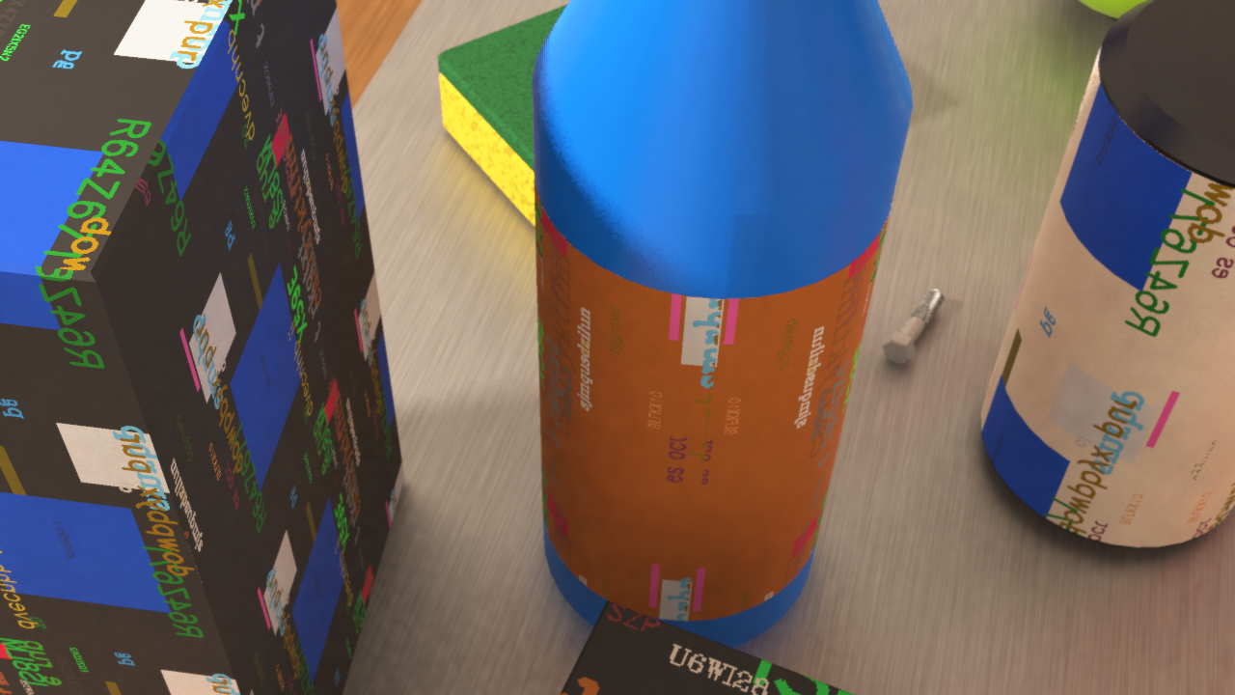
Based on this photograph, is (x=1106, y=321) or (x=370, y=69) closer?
(x=1106, y=321)

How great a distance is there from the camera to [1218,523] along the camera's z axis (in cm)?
35.6

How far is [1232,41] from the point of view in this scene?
29.1cm

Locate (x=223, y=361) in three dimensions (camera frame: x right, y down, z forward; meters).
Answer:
(-0.060, 0.002, 0.222)

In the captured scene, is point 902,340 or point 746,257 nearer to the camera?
point 746,257

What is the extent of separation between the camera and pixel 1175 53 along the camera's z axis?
288 mm

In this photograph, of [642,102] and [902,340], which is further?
[902,340]

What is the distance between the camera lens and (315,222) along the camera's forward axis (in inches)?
10.32

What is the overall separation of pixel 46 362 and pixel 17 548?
50 mm

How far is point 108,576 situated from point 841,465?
199 mm

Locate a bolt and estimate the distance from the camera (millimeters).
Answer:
(912, 329), 395 millimeters

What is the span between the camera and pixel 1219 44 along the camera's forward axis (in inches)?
11.44

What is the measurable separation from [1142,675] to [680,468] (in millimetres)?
130

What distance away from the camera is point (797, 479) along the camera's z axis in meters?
0.30

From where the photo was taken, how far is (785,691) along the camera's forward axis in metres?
0.26

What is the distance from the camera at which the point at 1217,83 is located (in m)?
0.28

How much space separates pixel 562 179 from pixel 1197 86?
0.13 m

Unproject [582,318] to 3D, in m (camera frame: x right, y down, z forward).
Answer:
(-0.006, -0.005, 0.264)
